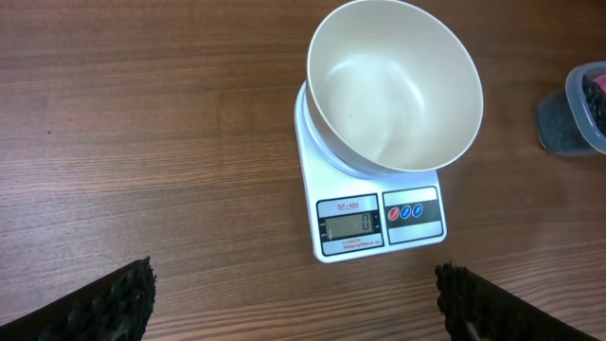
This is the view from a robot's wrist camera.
Depth reading at the surface at column 48, row 268?
Looks like 0.263 m.
Depth reading at the surface at column 257, row 269?
Looks like 0.300 m.
Depth reading at the surface at column 39, row 270?
Looks like 0.261 m.
Depth reading at the surface at column 329, row 177?
Looks like 0.314 m.
Depth reading at the surface at column 295, row 295?
Looks like 0.302 m.
Depth reading at the surface at column 234, row 240?
Looks like 0.302 m.
